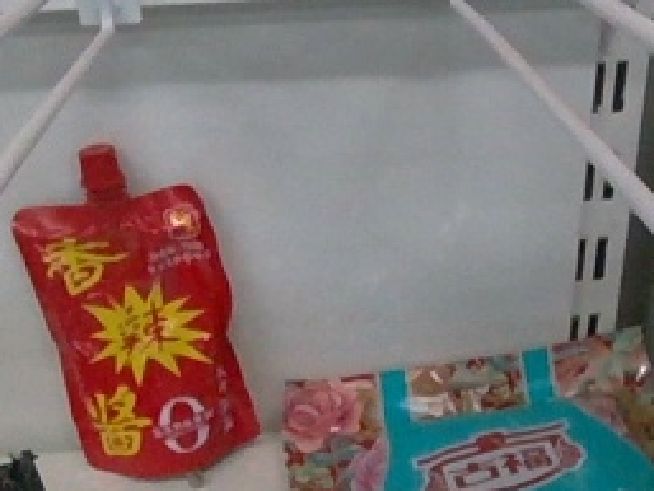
[INFO] the red sauce pouch near (136, 314) depth: 511 millimetres
[INFO] distance from camera to the point at (133, 176): 491 millimetres
[INFO] the point at (24, 268) z distance from camera: 514 millimetres
[INFO] the point at (258, 125) depth value: 484 millimetres
[INFO] the point at (1, 390) depth beyond the point at (133, 77): 78 millimetres
[INFO] depth reading for the point at (428, 311): 546 millimetres
[INFO] depth to the point at (202, 408): 527 millimetres
